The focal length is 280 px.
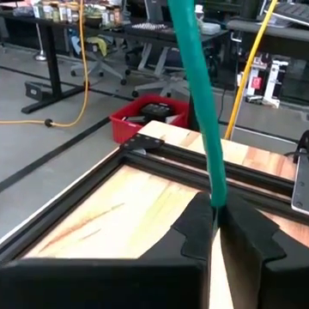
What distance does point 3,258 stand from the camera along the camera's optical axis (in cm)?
31.8

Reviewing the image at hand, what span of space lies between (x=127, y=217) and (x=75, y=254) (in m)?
0.082

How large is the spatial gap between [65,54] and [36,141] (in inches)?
76.88

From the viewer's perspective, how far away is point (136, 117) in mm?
2109

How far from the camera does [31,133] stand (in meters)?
2.214

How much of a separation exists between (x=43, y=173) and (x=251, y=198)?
162.6 centimetres

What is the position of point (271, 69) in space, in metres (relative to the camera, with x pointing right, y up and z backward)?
(1.203, 0.870, -2.745)

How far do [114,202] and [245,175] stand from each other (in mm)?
214

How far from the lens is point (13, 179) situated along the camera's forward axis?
175.1cm

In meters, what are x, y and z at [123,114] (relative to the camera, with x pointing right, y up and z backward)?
(-0.227, 0.305, -2.160)

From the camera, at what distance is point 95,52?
10.139 feet

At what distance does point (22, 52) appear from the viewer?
13.587 ft

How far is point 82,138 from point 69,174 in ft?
1.488

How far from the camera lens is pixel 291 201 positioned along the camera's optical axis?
0.387 metres

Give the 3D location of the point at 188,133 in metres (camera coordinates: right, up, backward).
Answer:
(0.074, 0.045, -0.598)

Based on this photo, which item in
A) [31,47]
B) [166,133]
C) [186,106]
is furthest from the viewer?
[31,47]

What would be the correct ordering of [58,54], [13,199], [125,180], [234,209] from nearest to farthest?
[234,209] → [125,180] → [13,199] → [58,54]

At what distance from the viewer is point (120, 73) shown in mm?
3340

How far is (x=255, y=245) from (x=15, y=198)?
1.747 m

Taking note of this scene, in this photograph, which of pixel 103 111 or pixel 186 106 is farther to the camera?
pixel 103 111

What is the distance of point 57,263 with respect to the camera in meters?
0.036

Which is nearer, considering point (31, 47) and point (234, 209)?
point (234, 209)
